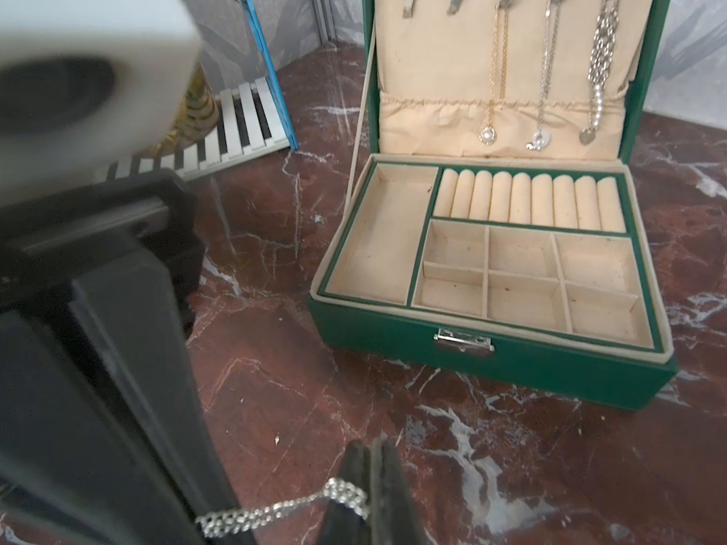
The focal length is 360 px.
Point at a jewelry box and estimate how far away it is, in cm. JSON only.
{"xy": [485, 271], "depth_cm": 26.1}
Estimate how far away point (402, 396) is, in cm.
27.1
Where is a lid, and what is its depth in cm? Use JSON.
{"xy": [435, 83], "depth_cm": 34.4}
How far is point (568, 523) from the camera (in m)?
0.210
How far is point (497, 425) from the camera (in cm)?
24.8
